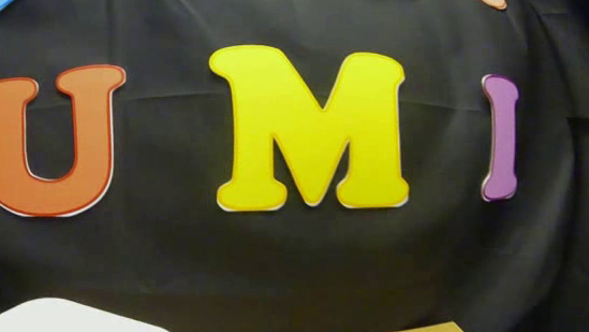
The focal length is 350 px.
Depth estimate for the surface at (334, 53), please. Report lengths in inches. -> About 23.2in
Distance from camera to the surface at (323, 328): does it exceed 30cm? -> Yes
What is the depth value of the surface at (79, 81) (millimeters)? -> About 490mm
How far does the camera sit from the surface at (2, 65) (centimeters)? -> About 44.7cm
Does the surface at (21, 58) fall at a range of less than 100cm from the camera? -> Yes
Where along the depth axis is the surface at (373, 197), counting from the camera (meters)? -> About 0.595m
